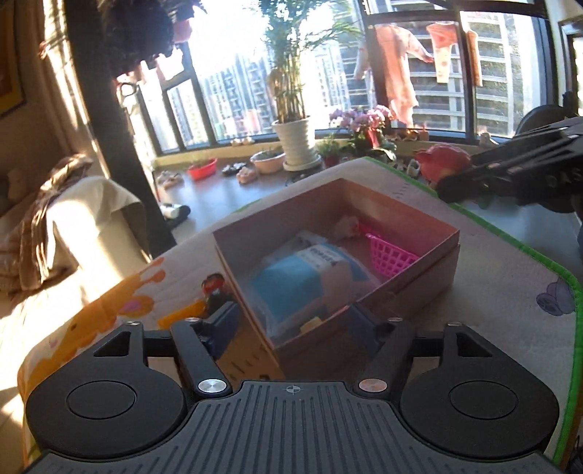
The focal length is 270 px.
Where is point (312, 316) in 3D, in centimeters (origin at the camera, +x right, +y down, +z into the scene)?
(1.9, 6.9, 23.7)

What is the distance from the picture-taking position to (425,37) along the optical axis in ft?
4.518

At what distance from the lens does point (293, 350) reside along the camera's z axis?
0.584 ft

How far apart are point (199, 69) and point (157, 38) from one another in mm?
1311

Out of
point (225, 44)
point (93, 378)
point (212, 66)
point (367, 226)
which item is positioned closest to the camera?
point (93, 378)

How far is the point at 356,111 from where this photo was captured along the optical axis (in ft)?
5.451

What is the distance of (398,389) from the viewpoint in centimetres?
6.1

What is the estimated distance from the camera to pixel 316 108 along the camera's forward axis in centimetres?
207.2

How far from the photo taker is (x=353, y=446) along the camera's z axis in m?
0.041

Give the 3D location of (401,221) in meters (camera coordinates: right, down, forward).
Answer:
(0.125, -0.020, 0.291)

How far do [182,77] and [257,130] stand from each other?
1.196 meters

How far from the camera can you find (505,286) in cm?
22.4

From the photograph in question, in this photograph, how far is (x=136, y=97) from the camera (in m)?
3.231

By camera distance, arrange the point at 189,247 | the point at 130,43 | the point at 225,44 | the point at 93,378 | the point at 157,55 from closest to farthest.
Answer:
the point at 93,378, the point at 189,247, the point at 130,43, the point at 157,55, the point at 225,44

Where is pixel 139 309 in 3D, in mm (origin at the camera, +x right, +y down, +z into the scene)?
(-211, 98, 328)

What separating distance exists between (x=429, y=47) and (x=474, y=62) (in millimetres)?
353

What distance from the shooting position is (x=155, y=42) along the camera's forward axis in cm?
141.6

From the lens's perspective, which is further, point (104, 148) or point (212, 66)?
point (212, 66)

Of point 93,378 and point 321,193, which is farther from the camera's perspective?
point 321,193

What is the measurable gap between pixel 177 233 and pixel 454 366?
1879mm

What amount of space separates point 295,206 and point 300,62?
190.2 centimetres

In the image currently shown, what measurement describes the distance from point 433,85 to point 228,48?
208.6 cm

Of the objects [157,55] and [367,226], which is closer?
[367,226]
